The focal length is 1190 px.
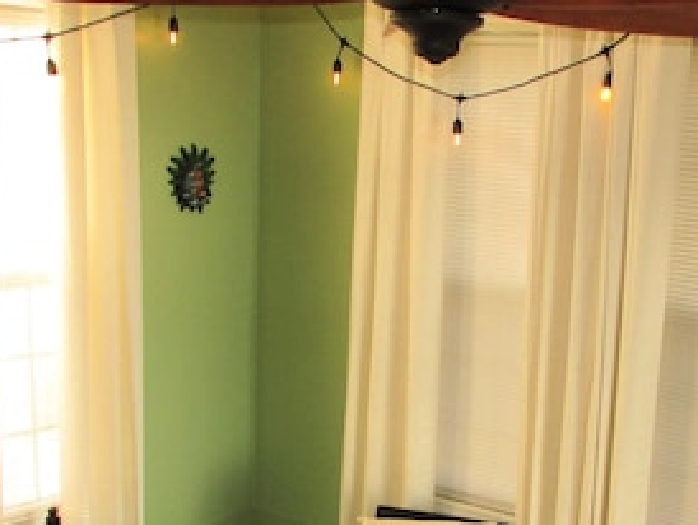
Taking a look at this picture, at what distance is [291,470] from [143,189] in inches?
53.6

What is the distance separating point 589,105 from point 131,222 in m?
1.69

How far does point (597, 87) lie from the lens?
3.99 m

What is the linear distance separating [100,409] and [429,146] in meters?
1.54

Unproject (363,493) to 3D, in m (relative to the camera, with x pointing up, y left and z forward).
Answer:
(-0.92, -0.05, 4.69)

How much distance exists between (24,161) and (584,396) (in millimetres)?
2101

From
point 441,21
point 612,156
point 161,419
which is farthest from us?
point 161,419

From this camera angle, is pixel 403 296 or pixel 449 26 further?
pixel 403 296

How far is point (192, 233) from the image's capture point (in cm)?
484

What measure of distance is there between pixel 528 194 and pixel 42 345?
185cm

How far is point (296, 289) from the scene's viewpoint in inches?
197

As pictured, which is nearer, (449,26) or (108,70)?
(449,26)

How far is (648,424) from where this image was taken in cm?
391

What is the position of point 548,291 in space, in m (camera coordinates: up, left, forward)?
(-0.10, -0.70, 4.13)

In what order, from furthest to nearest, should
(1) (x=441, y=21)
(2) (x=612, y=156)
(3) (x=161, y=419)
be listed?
(3) (x=161, y=419)
(2) (x=612, y=156)
(1) (x=441, y=21)

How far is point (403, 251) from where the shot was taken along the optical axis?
4532 mm

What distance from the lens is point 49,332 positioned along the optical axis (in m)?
4.41

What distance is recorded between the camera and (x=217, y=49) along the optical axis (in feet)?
15.9

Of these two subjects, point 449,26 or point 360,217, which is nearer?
point 449,26

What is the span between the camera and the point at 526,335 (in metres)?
4.21

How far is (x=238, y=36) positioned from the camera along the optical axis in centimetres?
494

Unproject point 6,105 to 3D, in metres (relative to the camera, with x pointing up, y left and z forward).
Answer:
(0.52, 1.15, 4.21)

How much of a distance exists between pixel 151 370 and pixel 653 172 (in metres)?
2.12
